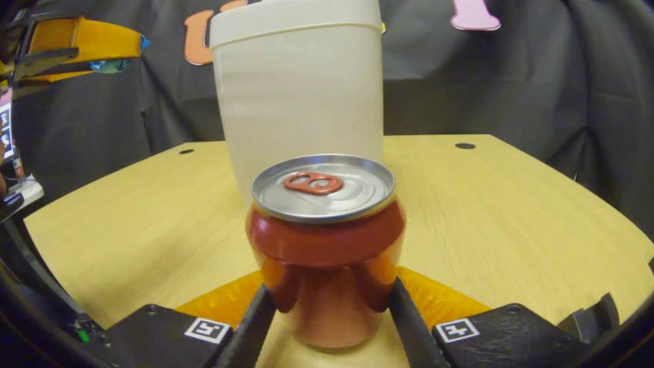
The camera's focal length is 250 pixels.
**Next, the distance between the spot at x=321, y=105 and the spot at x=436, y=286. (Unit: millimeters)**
About 217 mm, straight-line.

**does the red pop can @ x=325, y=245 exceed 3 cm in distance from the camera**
yep

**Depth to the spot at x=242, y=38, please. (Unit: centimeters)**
Its depth is about 21.5 cm.

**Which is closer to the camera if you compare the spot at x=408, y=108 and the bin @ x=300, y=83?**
The nearer one is the bin @ x=300, y=83.

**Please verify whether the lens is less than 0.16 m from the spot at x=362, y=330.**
yep

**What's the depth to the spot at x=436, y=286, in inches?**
Its depth is about 4.4 in.

